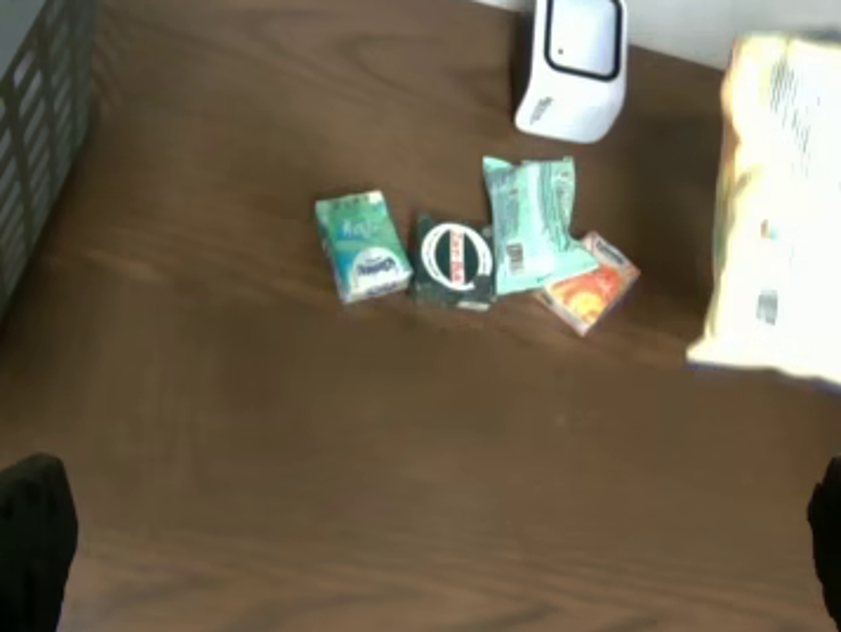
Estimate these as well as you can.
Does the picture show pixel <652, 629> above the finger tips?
no
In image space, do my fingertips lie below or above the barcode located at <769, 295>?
below
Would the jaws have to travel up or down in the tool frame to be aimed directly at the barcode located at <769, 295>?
down
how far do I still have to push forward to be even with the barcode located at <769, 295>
32.0 cm
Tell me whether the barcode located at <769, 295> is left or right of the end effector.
right
